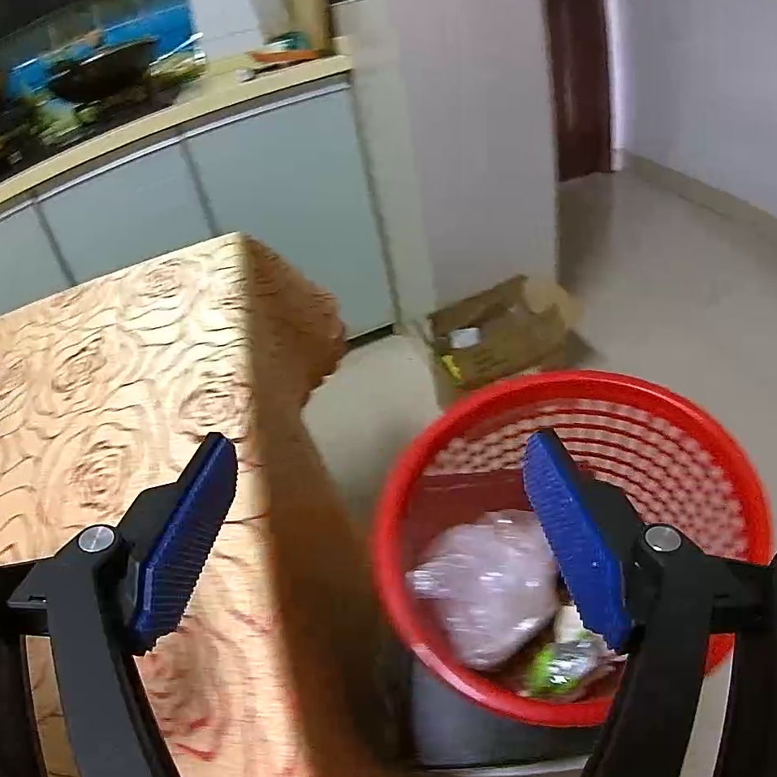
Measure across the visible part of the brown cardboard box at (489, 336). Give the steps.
Actual size ≈ 33.1 cm
Edges: (432, 356), (578, 308)
Size in the image = sqrt((578 - 432)^2 + (356 - 308)^2) = 154 px
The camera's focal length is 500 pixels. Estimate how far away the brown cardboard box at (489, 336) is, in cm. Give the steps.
Distance from the camera = focal length * actual size / size in the image = 500 * 33.1 / 154 = 107.5 cm
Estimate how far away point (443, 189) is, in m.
0.923
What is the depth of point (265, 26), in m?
1.300
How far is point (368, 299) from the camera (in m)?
1.321
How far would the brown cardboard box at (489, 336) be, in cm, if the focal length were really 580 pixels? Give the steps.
Distance from the camera = focal length * actual size / size in the image = 580 * 33.1 / 154 = 124.7 cm
